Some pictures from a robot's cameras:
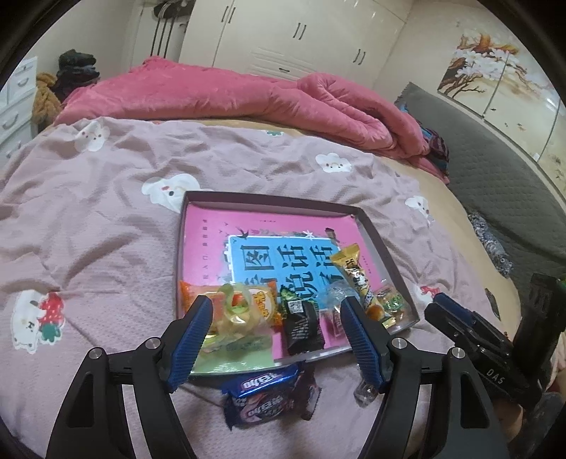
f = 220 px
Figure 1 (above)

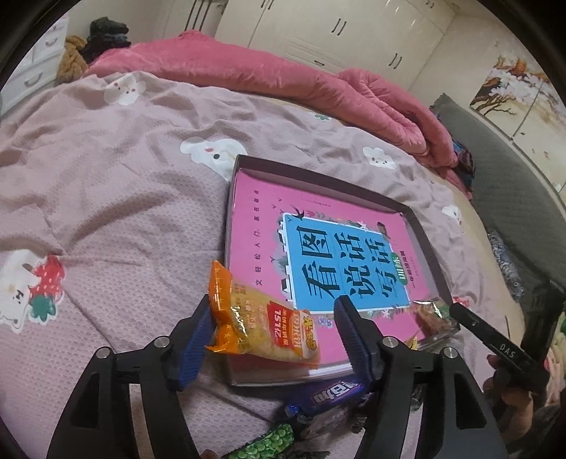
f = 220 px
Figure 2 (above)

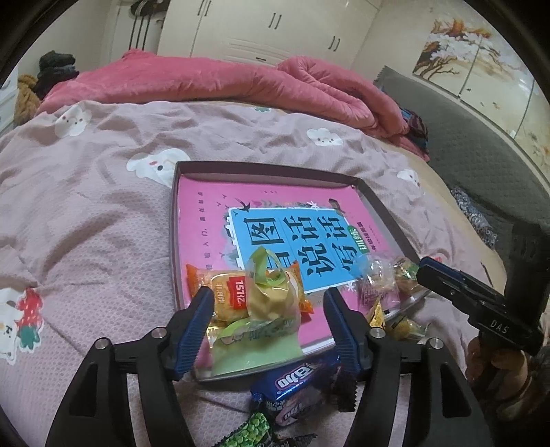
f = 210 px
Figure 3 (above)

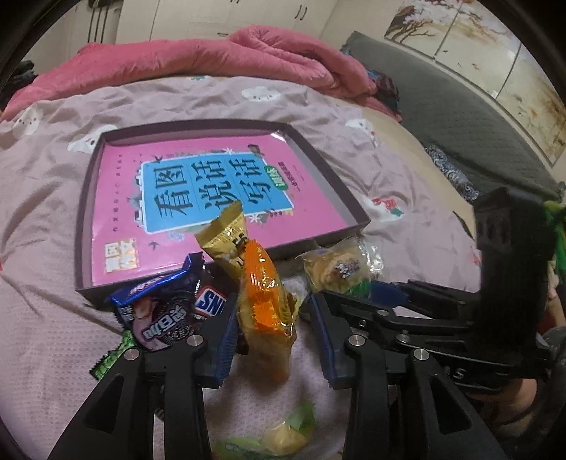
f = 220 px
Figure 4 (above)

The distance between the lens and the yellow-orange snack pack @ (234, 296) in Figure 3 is 5.9 inches.
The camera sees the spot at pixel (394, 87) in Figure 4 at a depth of 40.4 inches.
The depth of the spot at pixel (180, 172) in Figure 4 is 9.1 inches.
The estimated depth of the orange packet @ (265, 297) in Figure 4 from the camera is 3.9 inches.
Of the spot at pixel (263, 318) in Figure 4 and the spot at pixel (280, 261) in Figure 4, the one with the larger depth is the spot at pixel (280, 261) in Figure 4.
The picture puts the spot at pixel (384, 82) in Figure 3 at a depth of 55.8 inches.
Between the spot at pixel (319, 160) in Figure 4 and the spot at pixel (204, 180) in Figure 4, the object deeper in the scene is the spot at pixel (319, 160) in Figure 4.
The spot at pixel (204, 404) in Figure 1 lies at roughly 5.7 inches from the camera.
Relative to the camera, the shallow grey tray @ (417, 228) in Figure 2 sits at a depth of 12.4 inches.
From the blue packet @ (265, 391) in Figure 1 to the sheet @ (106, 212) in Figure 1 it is 11.1 inches.
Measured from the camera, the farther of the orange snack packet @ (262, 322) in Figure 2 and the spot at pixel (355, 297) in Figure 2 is the spot at pixel (355, 297) in Figure 2.
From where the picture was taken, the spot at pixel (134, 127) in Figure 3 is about 10.3 inches away.
